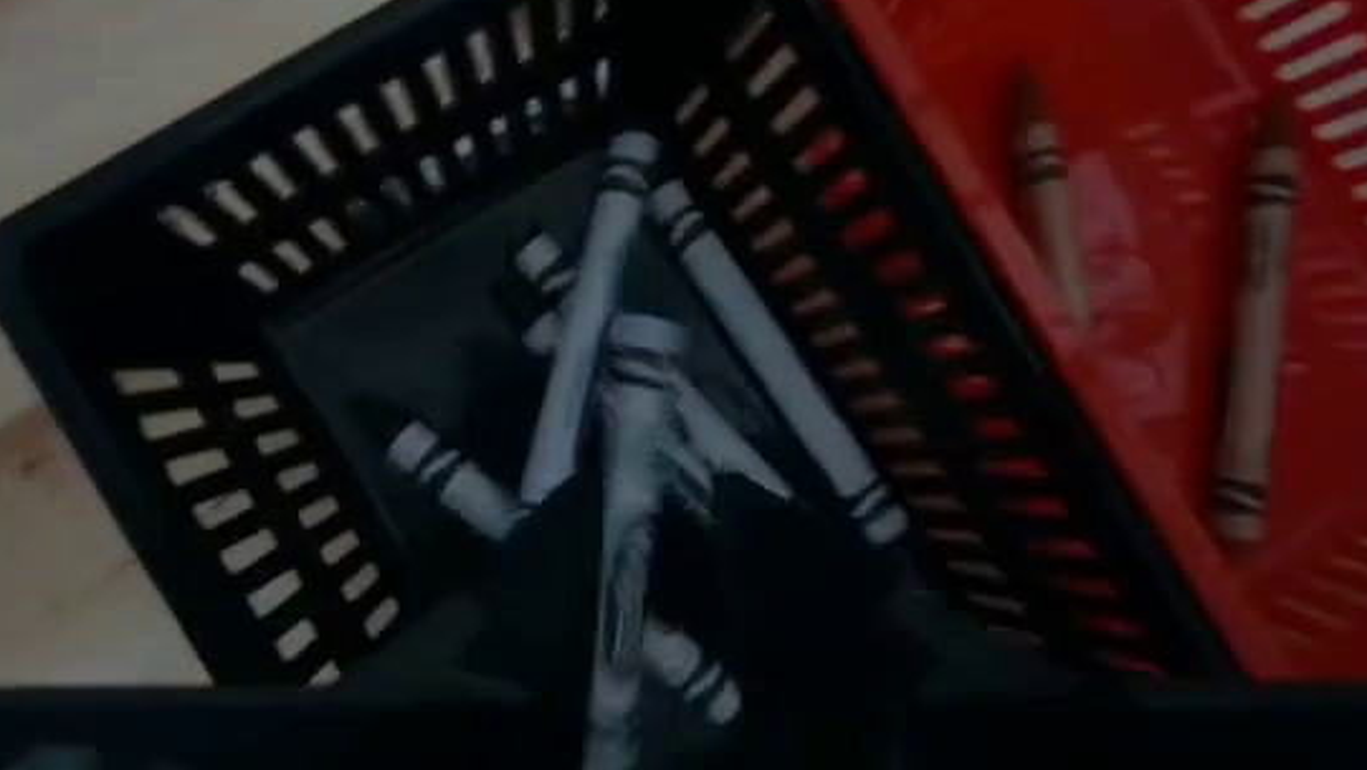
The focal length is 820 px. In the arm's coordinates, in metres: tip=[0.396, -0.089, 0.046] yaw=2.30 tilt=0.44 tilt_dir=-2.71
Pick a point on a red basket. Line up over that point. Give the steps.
Red basket: at (1180, 6)
Spot straight below the gripper: (629, 492)
Gap right in the picture: about 0.118 m
Gap up in the picture: about 0.097 m
Picture right, in the arm's axes = (cos(yaw), sin(yaw)) = (cos(2.30), sin(2.30)) = (-0.666, 0.746)
Picture up, in the arm's axes = (-sin(yaw), cos(yaw)) = (-0.746, -0.666)
Move = gap right * picture right + gap up * picture up = 0.118 * (-0.666, 0.746) + 0.097 * (-0.746, -0.666) = (-0.151, 0.023) m
New position = tip + move = (0.396, -0.089) + (-0.151, 0.023) = (0.245, -0.066) m
Distance to move = sqrt((-0.151)^2 + 0.023^2) = 0.153 m
Lined up to begin with (within 0.02 m)? 0.153 >= 0.02, so no
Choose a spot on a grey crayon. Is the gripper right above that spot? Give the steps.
Grey crayon: at (753, 330)
Spot straight below the gripper: (629, 492)
Gap right in the picture: about 0.025 m
Gap up in the picture: about 0.028 m
Picture right, in the arm's axes = (cos(yaw), sin(yaw)) = (cos(2.30), sin(2.30)) = (-0.666, 0.746)
Picture up, in the arm's axes = (-sin(yaw), cos(yaw)) = (-0.746, -0.666)
Move = gap right * picture right + gap up * picture up = 0.025 * (-0.666, 0.746) + 0.028 * (-0.746, -0.666) = (-0.038, 0.000) m
New position = tip + move = (0.396, -0.089) + (-0.038, 0.000) = (0.358, -0.089) m
Distance to move = sqrt((-0.038)^2 + 0.000^2) = 0.038 m
Lined up (within 0.02 m)? 0.038 >= 0.02, so no
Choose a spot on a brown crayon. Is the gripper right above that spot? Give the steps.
Brown crayon: at (1277, 165)
Spot straight below the gripper: (629, 492)
Gap right in the picture: about 0.133 m
Gap up in the picture: about 0.063 m
Picture right, in the arm's axes = (cos(yaw), sin(yaw)) = (cos(2.30), sin(2.30)) = (-0.666, 0.746)
Picture up, in the arm's axes = (-sin(yaw), cos(yaw)) = (-0.746, -0.666)
Move = gap right * picture right + gap up * picture up = 0.133 * (-0.666, 0.746) + 0.063 * (-0.746, -0.666) = (-0.136, 0.057) m
New position = tip + move = (0.396, -0.089) + (-0.136, 0.057) = (0.260, -0.032) m
Distance to move = sqrt((-0.136)^2 + 0.057^2) = 0.147 m
Lined up (within 0.02 m)? 0.147 >= 0.02, so no
